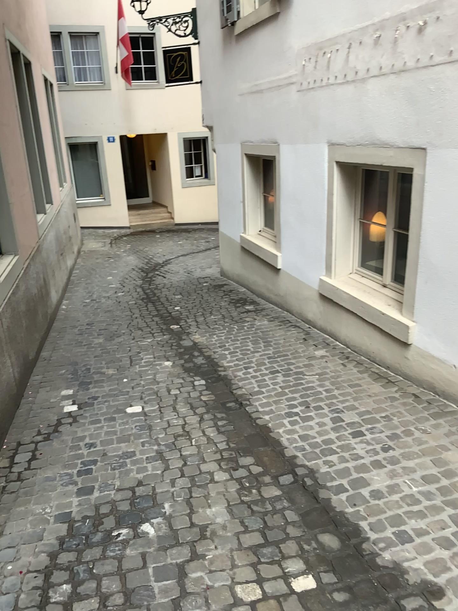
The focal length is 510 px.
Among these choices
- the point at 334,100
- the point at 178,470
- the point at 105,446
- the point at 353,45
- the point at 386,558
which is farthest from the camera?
the point at 334,100

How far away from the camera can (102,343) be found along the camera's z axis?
4.91 meters

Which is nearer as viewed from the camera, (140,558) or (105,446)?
(140,558)

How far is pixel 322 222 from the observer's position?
472cm

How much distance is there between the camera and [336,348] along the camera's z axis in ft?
14.6

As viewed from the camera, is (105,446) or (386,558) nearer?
(386,558)

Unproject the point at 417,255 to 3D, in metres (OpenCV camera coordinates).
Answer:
(1.26, -0.29, 3.39)

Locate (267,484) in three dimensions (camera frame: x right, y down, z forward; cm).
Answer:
(20, 95, 260)

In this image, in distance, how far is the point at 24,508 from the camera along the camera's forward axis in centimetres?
251

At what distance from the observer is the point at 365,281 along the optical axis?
14.5ft

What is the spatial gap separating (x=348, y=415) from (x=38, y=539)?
6.27ft

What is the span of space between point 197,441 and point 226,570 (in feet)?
3.54

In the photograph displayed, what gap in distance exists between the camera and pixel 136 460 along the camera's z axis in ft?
9.51

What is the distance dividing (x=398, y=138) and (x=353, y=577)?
8.93ft

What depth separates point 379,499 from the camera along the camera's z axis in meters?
2.41

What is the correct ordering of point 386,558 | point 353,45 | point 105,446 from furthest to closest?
point 353,45
point 105,446
point 386,558

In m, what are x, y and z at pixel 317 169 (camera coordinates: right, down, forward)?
(0.82, -1.18, 4.67)

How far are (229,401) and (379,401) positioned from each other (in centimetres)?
102

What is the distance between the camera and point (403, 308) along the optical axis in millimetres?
3852

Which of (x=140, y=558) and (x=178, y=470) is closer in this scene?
(x=140, y=558)

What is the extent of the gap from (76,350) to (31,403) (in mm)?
1042

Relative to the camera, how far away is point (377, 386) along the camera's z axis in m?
3.60

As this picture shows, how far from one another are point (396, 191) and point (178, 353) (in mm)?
2285
